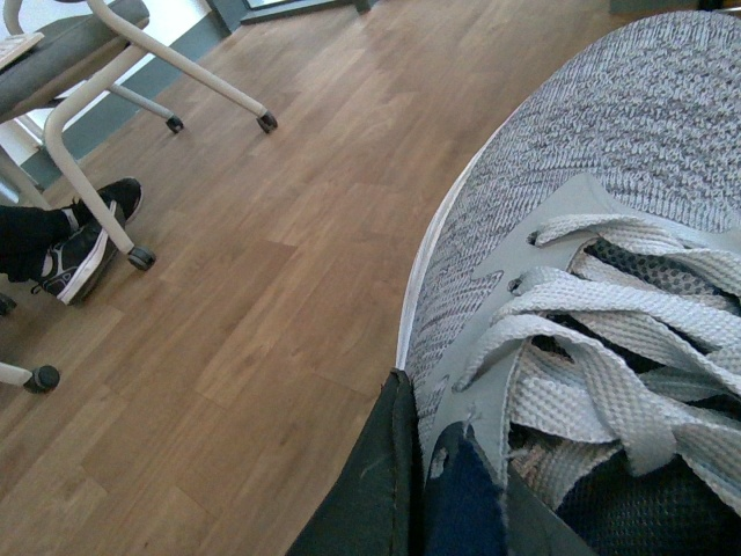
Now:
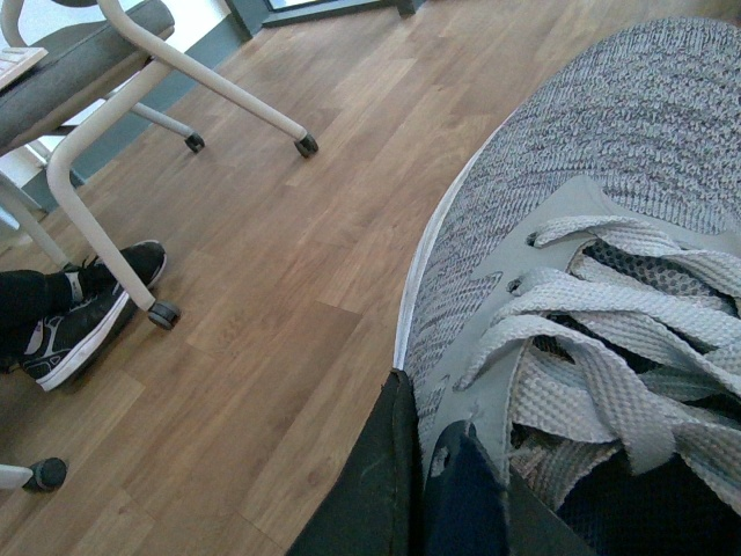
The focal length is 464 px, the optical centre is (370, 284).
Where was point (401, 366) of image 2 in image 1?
on the gripper
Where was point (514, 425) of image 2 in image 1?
on the gripper
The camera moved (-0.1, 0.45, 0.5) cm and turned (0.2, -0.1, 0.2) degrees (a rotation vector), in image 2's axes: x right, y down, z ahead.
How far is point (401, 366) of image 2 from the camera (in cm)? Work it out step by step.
In image 1: it moves with the camera, so can't triangulate
Estimated depth ≈ 10.7 cm
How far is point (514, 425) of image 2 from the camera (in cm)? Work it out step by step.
In image 1: it moves with the camera, so can't triangulate
Estimated depth ≈ 7.7 cm
